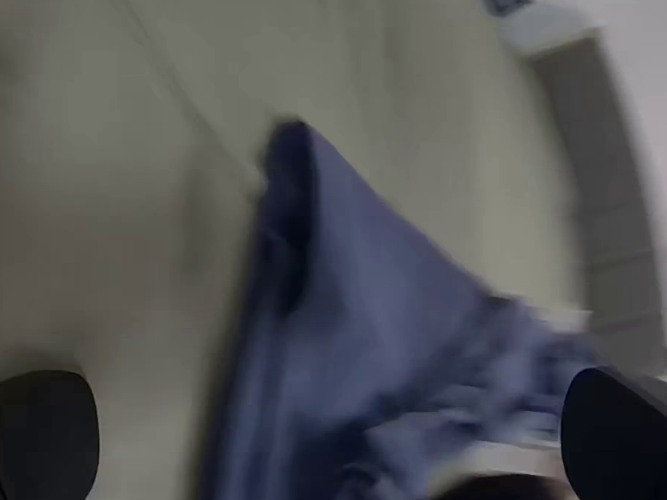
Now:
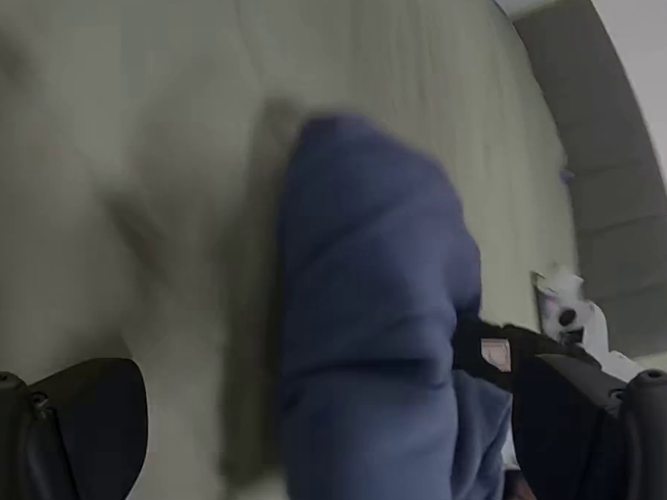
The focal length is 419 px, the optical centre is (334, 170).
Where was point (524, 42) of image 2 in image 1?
[541, 82]
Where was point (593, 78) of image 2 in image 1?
[603, 120]
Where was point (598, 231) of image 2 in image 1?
[603, 265]
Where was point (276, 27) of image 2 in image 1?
[395, 148]
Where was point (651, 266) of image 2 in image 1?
[651, 299]
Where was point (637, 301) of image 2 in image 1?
[637, 331]
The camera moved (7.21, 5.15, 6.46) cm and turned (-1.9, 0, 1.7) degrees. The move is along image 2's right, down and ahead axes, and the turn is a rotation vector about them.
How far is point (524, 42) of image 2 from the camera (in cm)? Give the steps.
Match in image 1: (541, 82)
Lens distortion: too large to triangulate
Depth: about 122.6 cm
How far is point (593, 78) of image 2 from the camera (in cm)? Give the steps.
Match in image 1: (603, 120)
Lens distortion: too large to triangulate
Depth: about 104.5 cm
